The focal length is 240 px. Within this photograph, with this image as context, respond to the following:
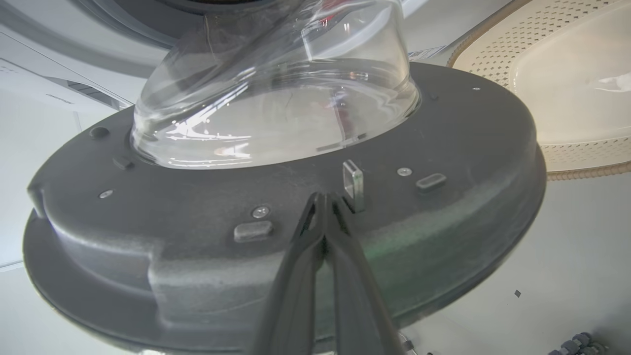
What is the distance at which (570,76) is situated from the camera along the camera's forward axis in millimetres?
343

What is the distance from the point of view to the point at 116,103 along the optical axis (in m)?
0.396

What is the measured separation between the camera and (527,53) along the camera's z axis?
0.326 meters

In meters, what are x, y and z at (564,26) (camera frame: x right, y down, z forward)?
(0.302, -0.205, 0.272)

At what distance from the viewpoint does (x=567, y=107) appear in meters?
0.359

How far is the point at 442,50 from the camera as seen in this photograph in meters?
0.412

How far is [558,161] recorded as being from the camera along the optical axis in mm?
358

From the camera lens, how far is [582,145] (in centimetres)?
35.6

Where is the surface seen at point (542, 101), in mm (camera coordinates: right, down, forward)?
(356, -149, 365)

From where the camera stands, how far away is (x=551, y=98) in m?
0.361

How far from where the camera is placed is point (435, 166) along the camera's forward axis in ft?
0.488
